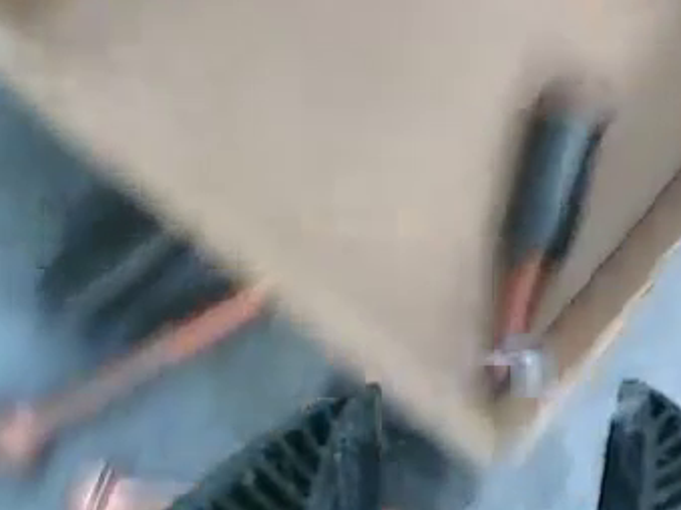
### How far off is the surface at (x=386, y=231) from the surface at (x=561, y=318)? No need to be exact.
Straight line: 5 centimeters.

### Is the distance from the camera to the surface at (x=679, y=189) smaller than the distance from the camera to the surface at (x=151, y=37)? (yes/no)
Yes

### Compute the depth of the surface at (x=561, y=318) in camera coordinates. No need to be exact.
Looks like 21 centimeters.

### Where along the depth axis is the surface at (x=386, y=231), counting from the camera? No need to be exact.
Depth: 22 centimeters.

